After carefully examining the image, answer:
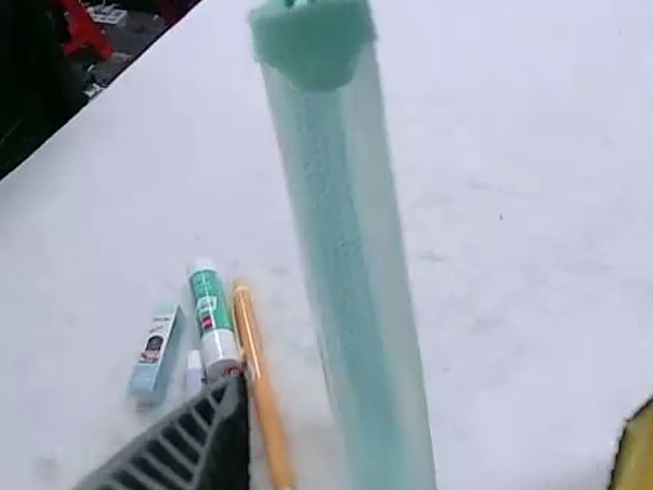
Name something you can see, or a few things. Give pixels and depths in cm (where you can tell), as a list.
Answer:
- blue eraser [158,354]: 38.1 cm
- orange pencil [264,413]: 35.1 cm
- white-and-green tube [211,318]: 39.4 cm
- teal see-through pouch [350,309]

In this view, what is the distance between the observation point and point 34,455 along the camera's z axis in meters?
0.37

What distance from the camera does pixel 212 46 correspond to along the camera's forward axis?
2.026 feet

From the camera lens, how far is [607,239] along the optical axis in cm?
38.8

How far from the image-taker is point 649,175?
413 millimetres

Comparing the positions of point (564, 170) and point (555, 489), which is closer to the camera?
point (555, 489)

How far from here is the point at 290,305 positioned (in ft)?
1.34

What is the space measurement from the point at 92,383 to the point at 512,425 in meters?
0.24

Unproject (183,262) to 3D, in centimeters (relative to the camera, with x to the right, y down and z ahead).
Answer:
(-9.7, 1.2, 45.1)

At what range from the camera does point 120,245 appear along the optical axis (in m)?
0.47

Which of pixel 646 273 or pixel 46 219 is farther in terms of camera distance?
pixel 46 219

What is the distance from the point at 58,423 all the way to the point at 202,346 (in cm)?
9.5

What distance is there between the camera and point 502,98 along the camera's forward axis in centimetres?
48.1

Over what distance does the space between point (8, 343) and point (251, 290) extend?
6.57 inches

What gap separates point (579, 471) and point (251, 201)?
0.899 ft

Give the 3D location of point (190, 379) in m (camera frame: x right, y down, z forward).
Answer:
(-0.078, 0.077, 0.377)

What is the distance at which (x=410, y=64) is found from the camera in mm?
529
